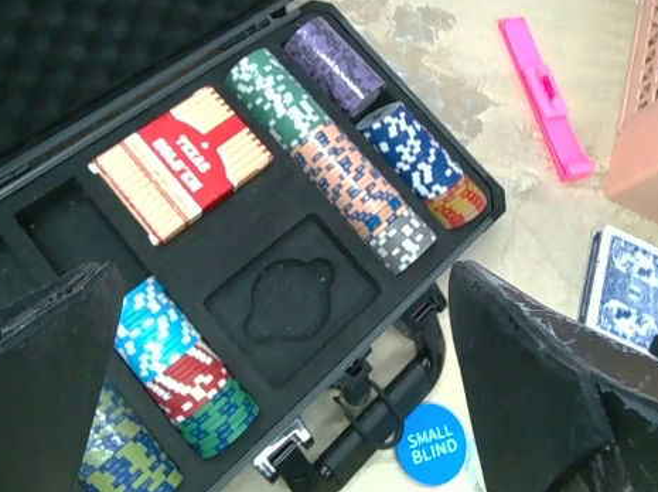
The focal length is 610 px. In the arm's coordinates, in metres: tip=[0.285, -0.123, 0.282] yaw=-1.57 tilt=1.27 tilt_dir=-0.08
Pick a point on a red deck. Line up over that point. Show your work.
Red deck: pixel (184, 160)
Where the gripper would land: (211, 372)
Offset right in the picture ≈ -0.025 m
Offset up in the picture ≈ 0.124 m
Picture right, in the arm's axes = (cos(yaw), sin(yaw)) = (cos(-1.57), sin(-1.57)) = (0.001, -1.000)
Picture up, in the arm's axes = (-sin(yaw), cos(yaw)) = (1.000, 0.001)
Move = offset right × picture right + offset up × picture up = -0.025 × (0.001, -1.000) + 0.124 × (1.000, 0.001) = (0.124, 0.025) m
Goal = tip + move = (0.285, -0.123) + (0.124, 0.025) = (0.409, -0.098) m
Distance to move = √(0.124² + 0.025²) = 0.126 m
Already lined up (within 0.02 m)? 0.126 ≥ 0.02, so no
